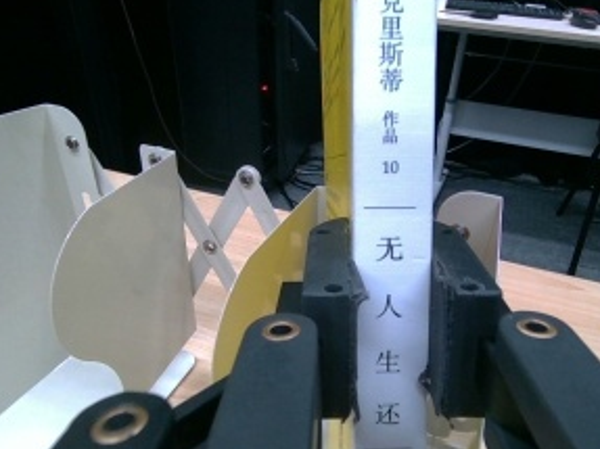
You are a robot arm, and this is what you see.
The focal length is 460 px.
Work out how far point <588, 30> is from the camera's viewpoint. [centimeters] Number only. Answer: 123.8
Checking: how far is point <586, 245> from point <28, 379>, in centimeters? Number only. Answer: 172.4
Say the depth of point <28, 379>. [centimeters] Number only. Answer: 30.6
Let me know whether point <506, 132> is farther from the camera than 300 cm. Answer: nope
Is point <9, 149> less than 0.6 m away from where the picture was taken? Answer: yep
